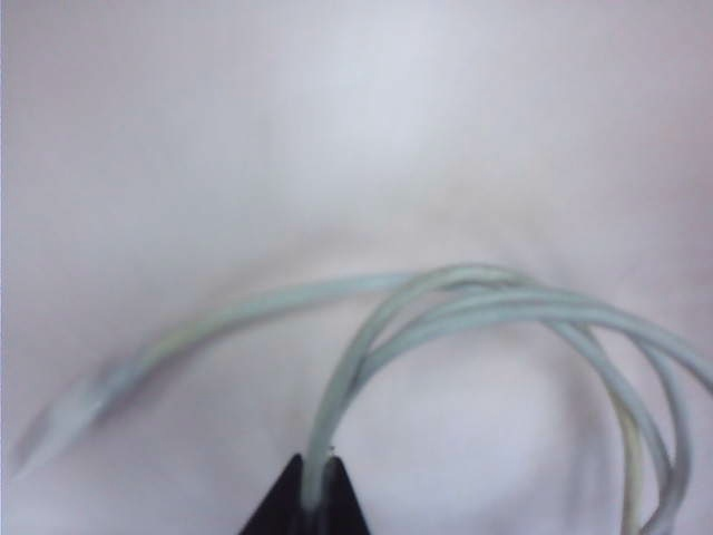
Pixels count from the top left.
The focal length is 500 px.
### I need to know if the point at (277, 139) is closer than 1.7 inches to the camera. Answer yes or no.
No.

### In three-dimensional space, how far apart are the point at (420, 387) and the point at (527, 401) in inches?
Straight line: 1.0 inches.

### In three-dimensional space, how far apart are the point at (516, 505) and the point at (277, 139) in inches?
4.1 inches or so.

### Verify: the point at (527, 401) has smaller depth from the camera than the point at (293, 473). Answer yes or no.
No.

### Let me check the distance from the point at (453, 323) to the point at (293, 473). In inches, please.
~1.8 inches

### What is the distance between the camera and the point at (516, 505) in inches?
Somewhere near 5.0 inches.

